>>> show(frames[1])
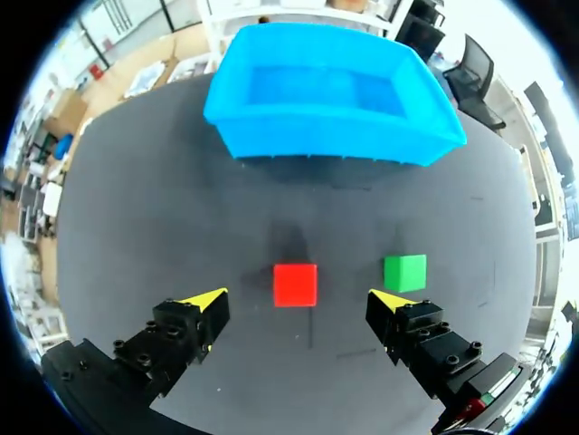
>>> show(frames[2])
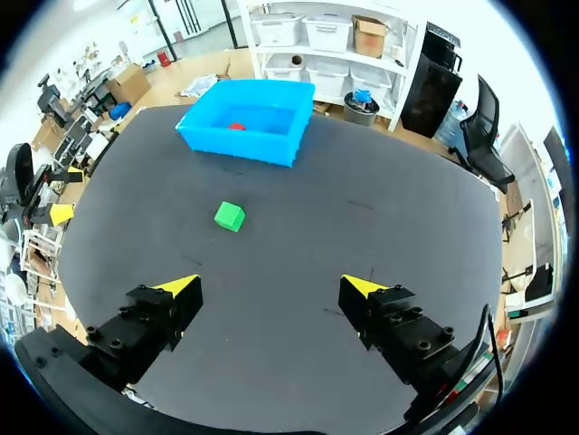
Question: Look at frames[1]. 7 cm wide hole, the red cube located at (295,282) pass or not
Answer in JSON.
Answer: {"estimate": true}

